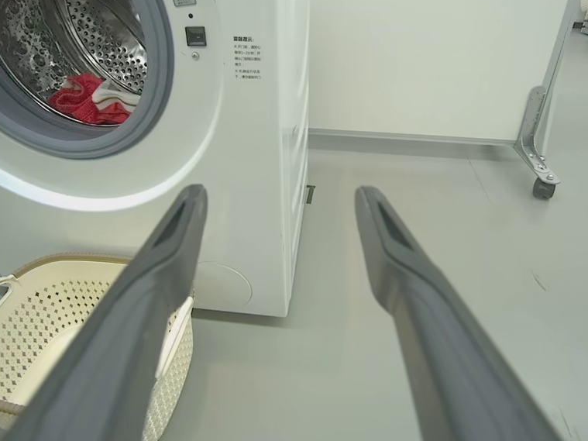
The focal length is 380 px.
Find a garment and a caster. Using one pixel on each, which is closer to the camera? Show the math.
Garment: pixel (85, 101), depth: about 54.6 cm
Caster: pixel (543, 190), depth: about 86.7 cm
Depths: 54.6 < 86.7
Closer: garment
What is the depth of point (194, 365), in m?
0.562
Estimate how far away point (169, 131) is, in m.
0.464
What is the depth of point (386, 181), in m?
0.977
